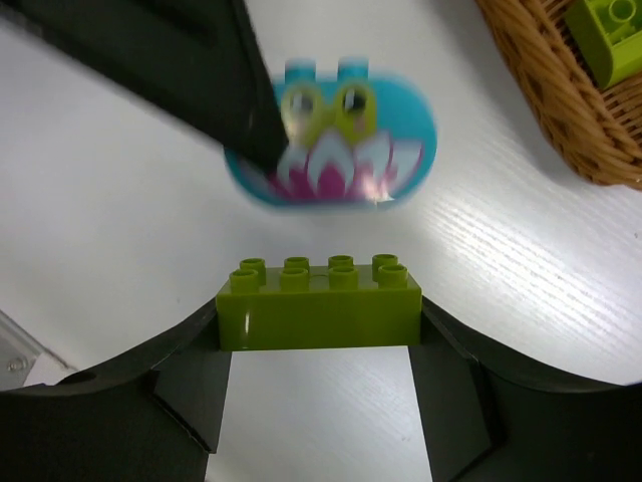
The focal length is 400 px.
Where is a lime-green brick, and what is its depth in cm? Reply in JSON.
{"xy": [333, 305], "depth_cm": 12.0}
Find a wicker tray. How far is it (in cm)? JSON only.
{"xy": [594, 126], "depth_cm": 17.8}
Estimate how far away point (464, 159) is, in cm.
24.6
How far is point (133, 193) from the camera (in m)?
0.29
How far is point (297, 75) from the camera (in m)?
0.12
